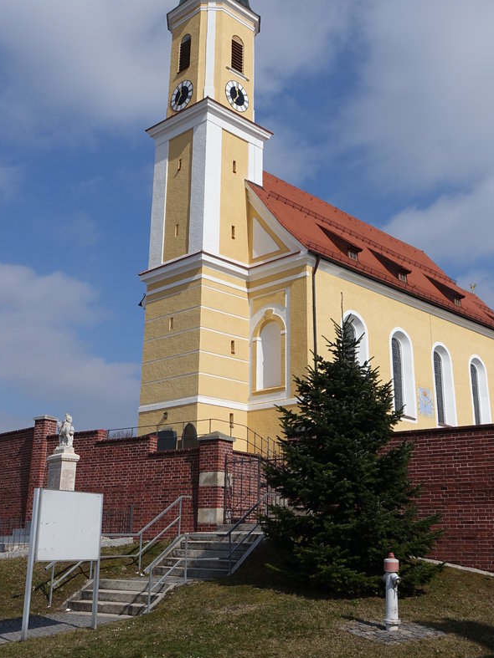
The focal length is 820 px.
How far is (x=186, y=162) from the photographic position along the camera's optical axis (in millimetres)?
28657

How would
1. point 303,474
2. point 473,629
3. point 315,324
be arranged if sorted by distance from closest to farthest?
point 473,629, point 303,474, point 315,324

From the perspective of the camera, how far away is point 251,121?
29.5 metres

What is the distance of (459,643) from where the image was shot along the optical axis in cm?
986

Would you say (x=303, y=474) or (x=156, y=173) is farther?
(x=156, y=173)

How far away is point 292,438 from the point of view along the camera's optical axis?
14.0m

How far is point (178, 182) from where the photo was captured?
94.2ft

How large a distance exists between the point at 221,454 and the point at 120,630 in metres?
6.13

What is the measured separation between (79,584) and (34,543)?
136 inches

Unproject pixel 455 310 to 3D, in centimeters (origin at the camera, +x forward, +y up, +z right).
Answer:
(3306, 76, 851)

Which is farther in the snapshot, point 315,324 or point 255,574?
point 315,324

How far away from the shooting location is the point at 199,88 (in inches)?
1150

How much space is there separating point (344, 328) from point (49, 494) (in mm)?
5570

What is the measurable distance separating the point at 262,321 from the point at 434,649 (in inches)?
709

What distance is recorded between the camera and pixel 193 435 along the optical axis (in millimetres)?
25044

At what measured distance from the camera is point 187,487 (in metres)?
18.2

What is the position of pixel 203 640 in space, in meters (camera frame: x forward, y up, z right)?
(10.48, -3.93, -0.55)

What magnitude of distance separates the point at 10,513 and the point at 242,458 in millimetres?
9237

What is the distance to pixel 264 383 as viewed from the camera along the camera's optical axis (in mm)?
26550

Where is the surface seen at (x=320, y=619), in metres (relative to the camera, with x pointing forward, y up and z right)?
(10.86, -3.81, 0.96)

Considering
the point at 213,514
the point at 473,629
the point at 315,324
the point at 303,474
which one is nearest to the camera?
the point at 473,629

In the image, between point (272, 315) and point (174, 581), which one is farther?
point (272, 315)

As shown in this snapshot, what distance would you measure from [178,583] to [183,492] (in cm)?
418
